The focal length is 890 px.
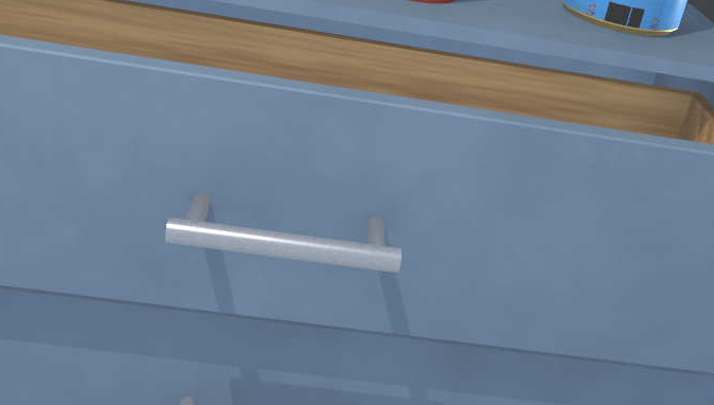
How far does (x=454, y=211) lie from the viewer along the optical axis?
1.363ft

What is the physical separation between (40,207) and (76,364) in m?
0.10

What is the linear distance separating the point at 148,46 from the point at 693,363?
35.8 centimetres

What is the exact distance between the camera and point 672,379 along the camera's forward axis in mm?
482

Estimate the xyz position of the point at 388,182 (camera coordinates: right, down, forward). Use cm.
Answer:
(1.4, -0.9, 40.9)

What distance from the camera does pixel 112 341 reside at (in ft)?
1.54

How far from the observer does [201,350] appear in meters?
0.47

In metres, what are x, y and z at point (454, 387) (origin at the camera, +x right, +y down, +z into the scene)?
(0.054, 0.101, 0.484)

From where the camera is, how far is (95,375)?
48.0cm

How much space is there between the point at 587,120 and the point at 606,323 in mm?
164

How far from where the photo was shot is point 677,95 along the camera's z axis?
21.81 inches

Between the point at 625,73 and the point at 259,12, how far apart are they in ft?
0.89

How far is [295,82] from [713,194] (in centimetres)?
20.1

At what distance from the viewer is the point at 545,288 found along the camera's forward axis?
0.43 metres

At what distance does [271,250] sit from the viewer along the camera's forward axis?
0.38 metres

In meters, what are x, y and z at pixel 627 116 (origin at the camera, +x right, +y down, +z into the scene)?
(0.172, -0.055, 0.560)

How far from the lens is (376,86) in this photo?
0.55 metres
